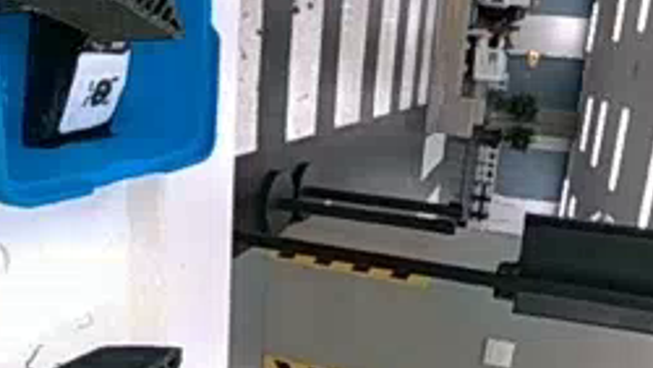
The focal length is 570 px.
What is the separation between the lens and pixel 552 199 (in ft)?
38.44

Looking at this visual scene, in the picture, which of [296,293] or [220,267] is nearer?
[220,267]

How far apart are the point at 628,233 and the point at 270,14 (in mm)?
1682

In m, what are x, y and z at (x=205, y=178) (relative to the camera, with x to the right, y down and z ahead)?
(-0.140, -0.006, 0.683)

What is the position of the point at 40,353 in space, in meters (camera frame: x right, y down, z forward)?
(-0.233, 0.140, 0.485)

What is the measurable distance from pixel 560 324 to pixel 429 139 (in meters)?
4.89

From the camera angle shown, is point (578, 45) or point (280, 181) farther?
point (578, 45)

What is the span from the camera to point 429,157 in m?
7.31

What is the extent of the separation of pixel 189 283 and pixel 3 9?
0.37m

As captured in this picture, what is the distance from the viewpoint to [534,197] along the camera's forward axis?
38.903ft

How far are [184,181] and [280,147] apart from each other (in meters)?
2.15

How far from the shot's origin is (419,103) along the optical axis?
20.036 ft

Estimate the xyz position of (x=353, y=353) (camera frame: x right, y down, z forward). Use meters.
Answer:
(0.138, 0.828, 2.738)

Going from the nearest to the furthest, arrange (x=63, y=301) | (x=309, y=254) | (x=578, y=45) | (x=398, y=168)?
(x=63, y=301) → (x=309, y=254) → (x=398, y=168) → (x=578, y=45)

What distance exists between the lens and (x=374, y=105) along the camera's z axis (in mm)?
4313

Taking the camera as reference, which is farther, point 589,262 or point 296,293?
point 296,293

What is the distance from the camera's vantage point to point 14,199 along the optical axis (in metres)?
0.34

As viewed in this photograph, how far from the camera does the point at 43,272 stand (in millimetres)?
476

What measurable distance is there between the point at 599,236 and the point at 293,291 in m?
1.54

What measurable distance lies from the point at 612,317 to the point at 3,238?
175.5 cm

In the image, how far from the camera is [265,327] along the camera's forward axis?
2876 mm

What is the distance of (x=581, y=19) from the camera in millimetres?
10813

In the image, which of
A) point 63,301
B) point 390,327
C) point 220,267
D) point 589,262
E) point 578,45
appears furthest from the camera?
point 578,45
